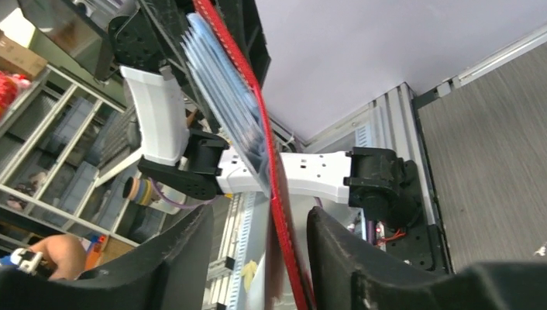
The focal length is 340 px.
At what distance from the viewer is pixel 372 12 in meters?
0.622

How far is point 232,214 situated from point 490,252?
68.6 centimetres

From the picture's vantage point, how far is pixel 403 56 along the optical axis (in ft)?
2.241

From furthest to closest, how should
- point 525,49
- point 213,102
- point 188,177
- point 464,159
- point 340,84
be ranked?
point 340,84 > point 525,49 > point 464,159 > point 188,177 > point 213,102

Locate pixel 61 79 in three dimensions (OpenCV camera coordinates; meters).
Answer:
(-2.444, -0.872, 3.811)

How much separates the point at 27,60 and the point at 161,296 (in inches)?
173.75

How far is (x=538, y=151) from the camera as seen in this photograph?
448mm

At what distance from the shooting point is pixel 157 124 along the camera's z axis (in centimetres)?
42.6

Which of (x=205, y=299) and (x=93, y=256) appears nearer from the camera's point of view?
(x=205, y=299)

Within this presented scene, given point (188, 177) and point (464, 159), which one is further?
point (464, 159)

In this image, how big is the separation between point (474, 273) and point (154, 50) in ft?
1.106

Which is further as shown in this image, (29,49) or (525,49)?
(29,49)

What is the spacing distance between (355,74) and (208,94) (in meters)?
0.646

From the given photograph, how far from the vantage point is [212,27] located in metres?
0.139

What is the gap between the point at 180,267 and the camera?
0.088 metres

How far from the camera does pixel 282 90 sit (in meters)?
0.779

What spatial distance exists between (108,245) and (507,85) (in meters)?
3.588

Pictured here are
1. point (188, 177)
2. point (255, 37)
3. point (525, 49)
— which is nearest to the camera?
point (255, 37)

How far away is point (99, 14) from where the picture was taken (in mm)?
642

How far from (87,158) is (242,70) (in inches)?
162.58

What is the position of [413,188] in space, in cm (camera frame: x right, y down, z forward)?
(22.9, 5.6, 55.3)

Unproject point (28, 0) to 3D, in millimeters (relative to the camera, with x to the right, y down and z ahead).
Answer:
(-445, -281, 603)

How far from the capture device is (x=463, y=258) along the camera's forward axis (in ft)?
1.449
